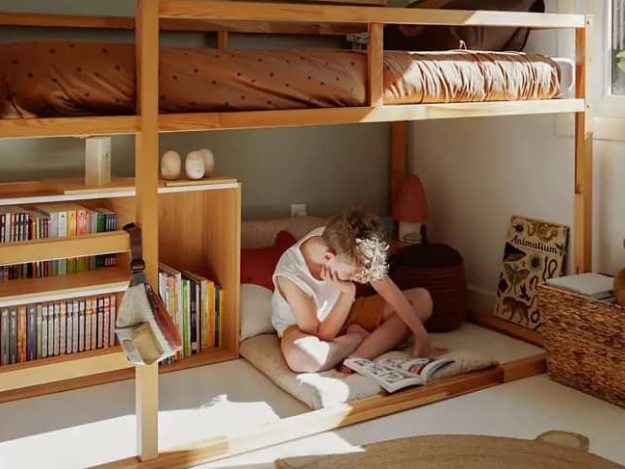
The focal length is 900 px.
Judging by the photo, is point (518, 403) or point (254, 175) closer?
point (518, 403)

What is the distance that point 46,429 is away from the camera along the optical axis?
8.61 ft

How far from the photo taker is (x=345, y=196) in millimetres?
4001

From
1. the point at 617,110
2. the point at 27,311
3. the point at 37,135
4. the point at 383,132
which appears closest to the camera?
the point at 37,135

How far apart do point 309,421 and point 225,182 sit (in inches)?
37.4

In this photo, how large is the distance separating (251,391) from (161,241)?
0.74 metres

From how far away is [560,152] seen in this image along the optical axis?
3.47m

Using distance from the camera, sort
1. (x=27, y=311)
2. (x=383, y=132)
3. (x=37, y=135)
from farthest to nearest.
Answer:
(x=383, y=132)
(x=27, y=311)
(x=37, y=135)

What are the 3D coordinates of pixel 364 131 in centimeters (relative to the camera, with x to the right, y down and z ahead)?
(23, -46, 401)

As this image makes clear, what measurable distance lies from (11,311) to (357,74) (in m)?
1.27

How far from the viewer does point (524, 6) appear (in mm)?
3269

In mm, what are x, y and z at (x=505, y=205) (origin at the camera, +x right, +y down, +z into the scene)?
(798, -120, 3734)

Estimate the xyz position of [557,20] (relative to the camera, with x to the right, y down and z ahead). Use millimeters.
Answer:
(824, -720, 3037)

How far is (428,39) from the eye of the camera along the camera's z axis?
325 cm

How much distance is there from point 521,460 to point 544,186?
144 centimetres

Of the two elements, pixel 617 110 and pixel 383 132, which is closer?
pixel 617 110

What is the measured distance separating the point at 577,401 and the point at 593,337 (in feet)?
0.69

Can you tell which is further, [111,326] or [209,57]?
[111,326]

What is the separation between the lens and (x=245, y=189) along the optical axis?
12.2 ft

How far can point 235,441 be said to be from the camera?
2.47 metres

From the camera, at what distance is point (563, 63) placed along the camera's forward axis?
3.19 metres

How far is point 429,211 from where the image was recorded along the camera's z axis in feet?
13.5

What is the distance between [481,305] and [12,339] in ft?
6.52
